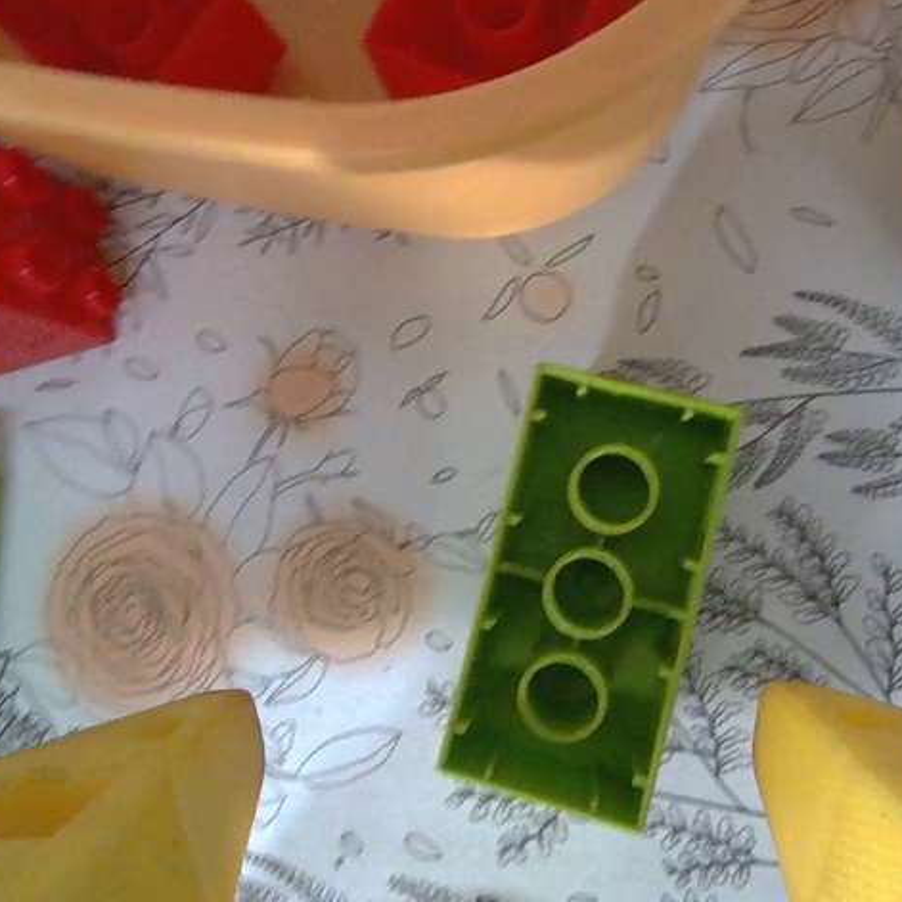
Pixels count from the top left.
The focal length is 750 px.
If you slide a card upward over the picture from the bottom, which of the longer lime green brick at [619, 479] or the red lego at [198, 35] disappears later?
The red lego.

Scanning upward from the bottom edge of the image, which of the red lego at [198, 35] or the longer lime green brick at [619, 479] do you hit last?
The red lego.

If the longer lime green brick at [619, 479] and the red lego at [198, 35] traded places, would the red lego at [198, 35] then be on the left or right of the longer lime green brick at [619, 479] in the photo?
Right.

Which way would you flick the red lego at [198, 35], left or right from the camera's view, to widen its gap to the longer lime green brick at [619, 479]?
Left.

